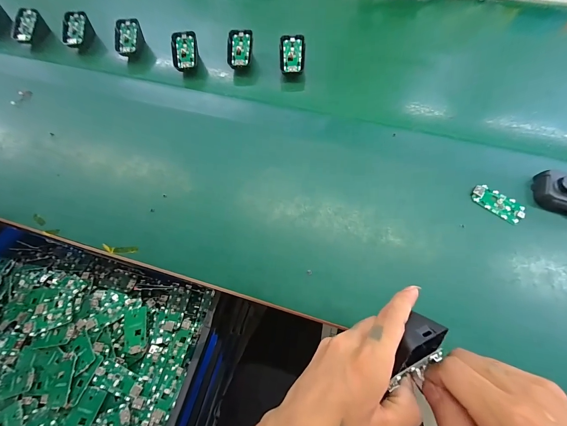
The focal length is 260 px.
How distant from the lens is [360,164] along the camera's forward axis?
0.397 m

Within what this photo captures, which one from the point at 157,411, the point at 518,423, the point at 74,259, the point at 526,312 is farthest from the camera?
the point at 74,259

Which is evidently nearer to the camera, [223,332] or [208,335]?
[208,335]

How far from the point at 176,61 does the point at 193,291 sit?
0.406 meters

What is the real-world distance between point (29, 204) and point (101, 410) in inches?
11.68

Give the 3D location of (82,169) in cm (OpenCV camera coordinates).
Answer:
(-30.4, -6.6, 39.7)

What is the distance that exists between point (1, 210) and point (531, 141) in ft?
2.572

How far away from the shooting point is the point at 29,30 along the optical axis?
0.530m

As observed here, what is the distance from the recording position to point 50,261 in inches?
17.92

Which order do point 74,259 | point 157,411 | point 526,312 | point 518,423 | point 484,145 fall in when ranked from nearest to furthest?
point 518,423 → point 526,312 → point 157,411 → point 484,145 → point 74,259

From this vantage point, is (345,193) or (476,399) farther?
(345,193)

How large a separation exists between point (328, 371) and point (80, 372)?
1.169 ft

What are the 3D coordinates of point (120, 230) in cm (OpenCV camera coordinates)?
(-22.9, 2.4, 36.9)

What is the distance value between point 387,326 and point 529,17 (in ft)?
2.623

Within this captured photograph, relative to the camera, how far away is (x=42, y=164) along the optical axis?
401mm

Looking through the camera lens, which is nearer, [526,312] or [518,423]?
[518,423]

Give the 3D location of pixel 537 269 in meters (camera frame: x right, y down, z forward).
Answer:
(0.304, 0.068, 0.314)

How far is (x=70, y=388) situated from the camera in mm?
339

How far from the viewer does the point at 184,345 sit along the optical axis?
0.391 m

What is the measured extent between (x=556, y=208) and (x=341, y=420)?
0.377 meters

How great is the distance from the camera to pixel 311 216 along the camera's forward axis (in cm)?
35.8

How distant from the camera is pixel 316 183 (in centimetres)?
38.1

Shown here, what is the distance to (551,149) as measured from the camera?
38.6 centimetres
